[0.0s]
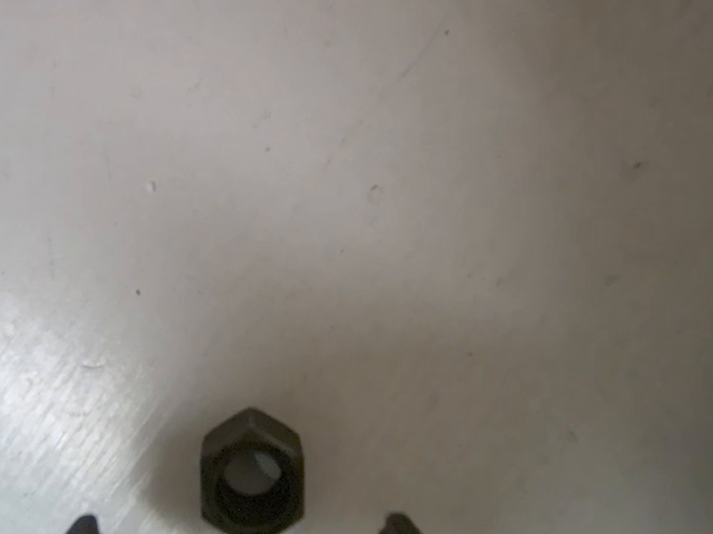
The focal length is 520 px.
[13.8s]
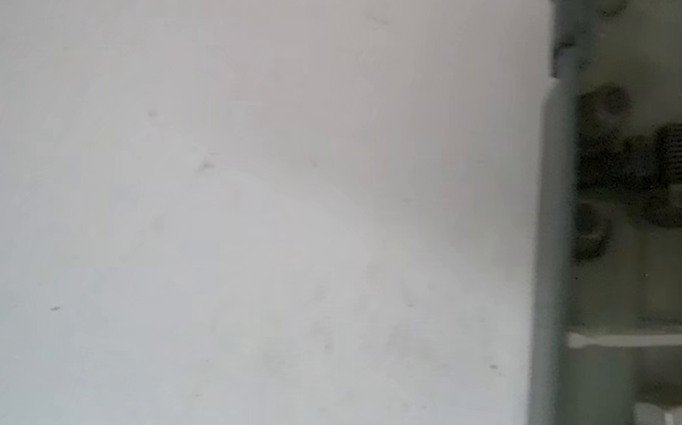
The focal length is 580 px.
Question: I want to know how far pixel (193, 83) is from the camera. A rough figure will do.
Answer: about 24 cm

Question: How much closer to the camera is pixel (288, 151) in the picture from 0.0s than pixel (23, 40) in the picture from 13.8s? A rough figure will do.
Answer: 15 cm

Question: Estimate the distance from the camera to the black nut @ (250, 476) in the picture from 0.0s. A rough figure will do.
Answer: about 11 cm

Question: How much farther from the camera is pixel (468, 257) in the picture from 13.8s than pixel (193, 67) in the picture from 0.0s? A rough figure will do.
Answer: 12 cm

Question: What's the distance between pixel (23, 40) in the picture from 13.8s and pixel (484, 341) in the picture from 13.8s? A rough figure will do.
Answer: about 21 cm

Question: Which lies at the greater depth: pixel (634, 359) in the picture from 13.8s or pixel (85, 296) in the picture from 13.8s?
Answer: pixel (85, 296) in the picture from 13.8s

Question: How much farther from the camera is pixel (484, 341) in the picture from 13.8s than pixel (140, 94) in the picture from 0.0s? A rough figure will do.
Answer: 12 cm

